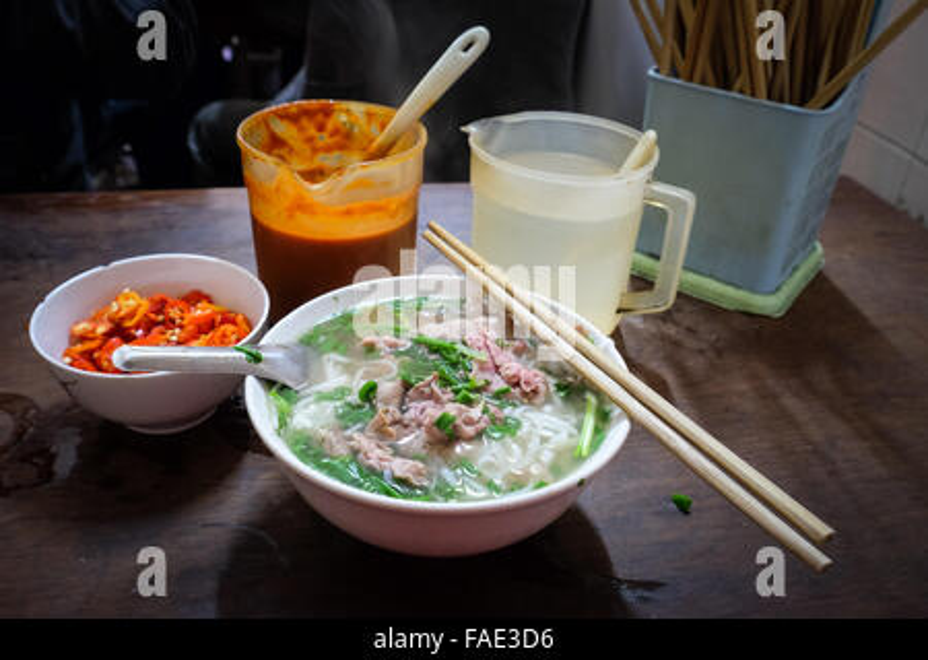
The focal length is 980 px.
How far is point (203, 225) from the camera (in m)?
0.70
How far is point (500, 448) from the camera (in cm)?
44.1
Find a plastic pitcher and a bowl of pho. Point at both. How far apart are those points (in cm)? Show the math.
Plastic pitcher: pixel (572, 211), depth ≈ 53.8 cm
Bowl of pho: pixel (432, 419), depth ≈ 44.1 cm
Gap across the image ≈ 12.9 cm
Depth gap = 53.8 - 44.1 = 9.7 cm
Total distance = √(gap across the image² + depth gap²) = √(12.9² + 9.7²) = 16.1 cm
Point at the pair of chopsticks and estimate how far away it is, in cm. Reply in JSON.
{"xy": [648, 409], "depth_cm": 44.1}
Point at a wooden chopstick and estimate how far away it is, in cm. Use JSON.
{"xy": [634, 409], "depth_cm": 42.1}
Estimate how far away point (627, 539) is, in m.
0.45
